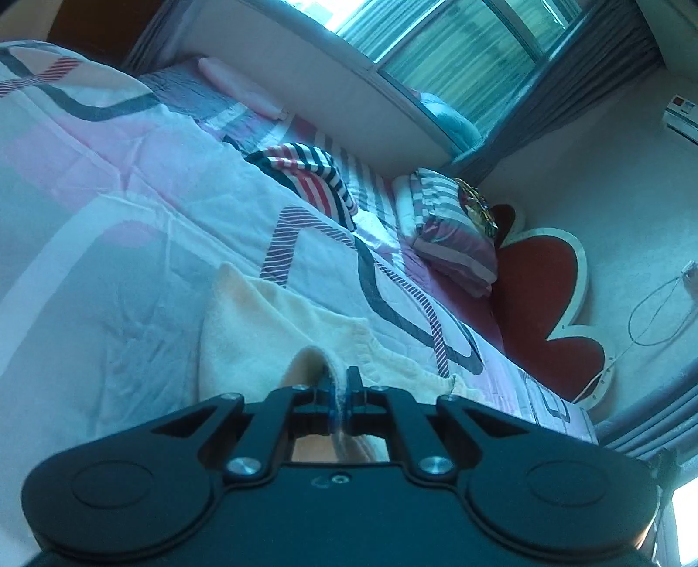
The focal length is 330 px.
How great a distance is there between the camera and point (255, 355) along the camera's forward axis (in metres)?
0.19

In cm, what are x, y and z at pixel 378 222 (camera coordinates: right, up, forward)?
(14.0, 27.5, 118.9)

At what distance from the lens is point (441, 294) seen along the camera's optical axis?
1295 millimetres

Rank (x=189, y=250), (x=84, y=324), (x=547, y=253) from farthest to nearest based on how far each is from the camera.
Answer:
(x=547, y=253)
(x=189, y=250)
(x=84, y=324)

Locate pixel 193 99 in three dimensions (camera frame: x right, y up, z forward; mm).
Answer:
(-532, 708, 925)

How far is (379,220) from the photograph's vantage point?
1.31 meters

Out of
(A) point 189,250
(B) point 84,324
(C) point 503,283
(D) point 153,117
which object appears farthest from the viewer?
(C) point 503,283

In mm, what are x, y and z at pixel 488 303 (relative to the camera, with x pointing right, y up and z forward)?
(797, -40, 1632)

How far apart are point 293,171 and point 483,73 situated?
6.416ft

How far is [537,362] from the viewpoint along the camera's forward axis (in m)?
1.25

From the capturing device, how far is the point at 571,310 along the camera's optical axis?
3.991 ft

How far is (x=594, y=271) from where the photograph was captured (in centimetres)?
125.4

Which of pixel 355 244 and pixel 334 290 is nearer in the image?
pixel 334 290

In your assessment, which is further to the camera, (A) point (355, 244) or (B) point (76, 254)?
(A) point (355, 244)

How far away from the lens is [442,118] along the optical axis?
6.233 feet

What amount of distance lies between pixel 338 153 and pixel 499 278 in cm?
109.6

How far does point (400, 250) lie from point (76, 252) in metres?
1.21

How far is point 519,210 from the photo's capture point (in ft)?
5.67

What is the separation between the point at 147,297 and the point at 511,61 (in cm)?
249.3

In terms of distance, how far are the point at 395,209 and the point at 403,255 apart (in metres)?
0.42

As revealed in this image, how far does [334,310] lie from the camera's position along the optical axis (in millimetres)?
287

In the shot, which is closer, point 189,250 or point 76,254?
point 76,254

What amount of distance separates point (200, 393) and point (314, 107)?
5.713 feet
